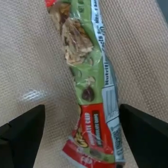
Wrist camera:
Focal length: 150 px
From where this photo was taken, how far away is the green-red granola bar at column 90, row 80? Write numbers in words.
Nine centimetres.
what is distance of point column 86, row 128 to the camera
Write numbers in words.
Nine centimetres.
Need depth of point column 139, row 146 from the camera. Write numbers in words.
Eight centimetres.
How far is point column 151, row 13 to the green-red granola bar at column 90, row 80? Write numbers in words.
Eight centimetres.
Not the pixel distance, the real one: how far is point column 17, row 75 from point column 103, row 88? Write numbers in words.
Seven centimetres.
Kindly provide the distance between point column 86, row 128 and point column 139, row 146. Write numbers in words.
Three centimetres.
Can you tell me whether point column 91, row 51 or point column 155, row 69 is closer to the camera?
Point column 91, row 51.
